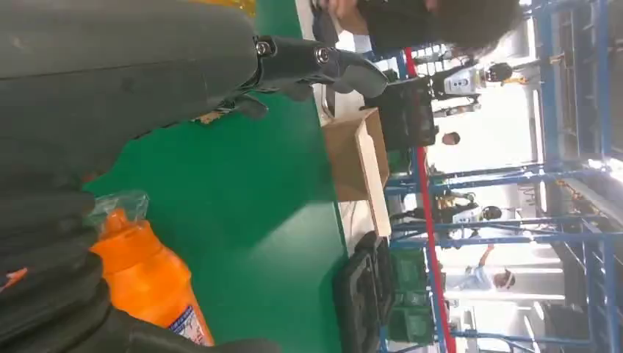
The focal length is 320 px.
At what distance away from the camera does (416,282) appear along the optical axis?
108.78 inches

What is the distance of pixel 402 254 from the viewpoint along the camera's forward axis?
2790 mm
